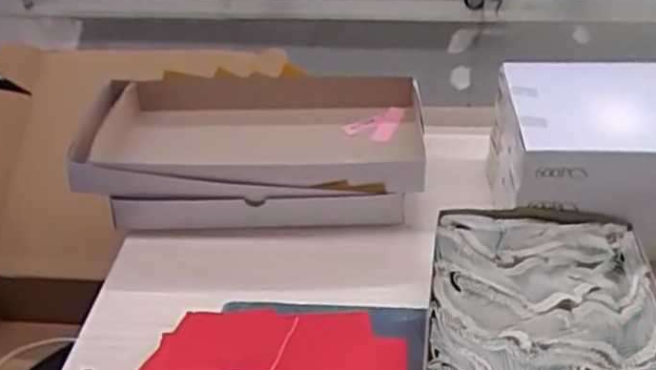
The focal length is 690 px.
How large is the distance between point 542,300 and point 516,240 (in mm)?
69

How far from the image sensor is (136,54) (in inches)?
37.70

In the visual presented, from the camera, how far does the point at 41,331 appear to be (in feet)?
2.905

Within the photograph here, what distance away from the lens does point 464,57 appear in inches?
42.98

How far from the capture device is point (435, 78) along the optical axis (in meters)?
1.089

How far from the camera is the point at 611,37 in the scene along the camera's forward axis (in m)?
1.127

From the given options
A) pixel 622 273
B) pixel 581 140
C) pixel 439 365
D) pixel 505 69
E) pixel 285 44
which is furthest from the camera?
pixel 285 44

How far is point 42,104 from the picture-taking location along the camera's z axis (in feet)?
2.978

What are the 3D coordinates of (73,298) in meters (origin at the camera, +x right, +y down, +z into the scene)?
(-0.317, 0.142, 0.858)

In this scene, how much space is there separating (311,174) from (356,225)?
78 mm

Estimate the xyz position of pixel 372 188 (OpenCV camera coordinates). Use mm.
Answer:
(41, 3, 638)

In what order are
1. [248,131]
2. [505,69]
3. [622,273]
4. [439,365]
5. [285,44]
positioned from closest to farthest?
[439,365] → [622,273] → [505,69] → [248,131] → [285,44]

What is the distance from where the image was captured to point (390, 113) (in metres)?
0.753

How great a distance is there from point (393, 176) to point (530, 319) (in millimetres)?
192

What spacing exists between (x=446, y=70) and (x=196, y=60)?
1.303 feet

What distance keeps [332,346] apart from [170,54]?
57.5 centimetres

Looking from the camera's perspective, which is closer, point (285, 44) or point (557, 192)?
point (557, 192)

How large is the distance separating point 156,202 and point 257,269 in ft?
0.385

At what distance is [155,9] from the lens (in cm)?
115.4

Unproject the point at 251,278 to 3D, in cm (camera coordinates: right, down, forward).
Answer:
(-6.7, 8.2, 60.1)

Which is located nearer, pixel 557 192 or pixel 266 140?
pixel 557 192

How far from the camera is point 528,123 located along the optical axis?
0.591 m

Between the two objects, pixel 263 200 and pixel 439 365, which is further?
pixel 263 200
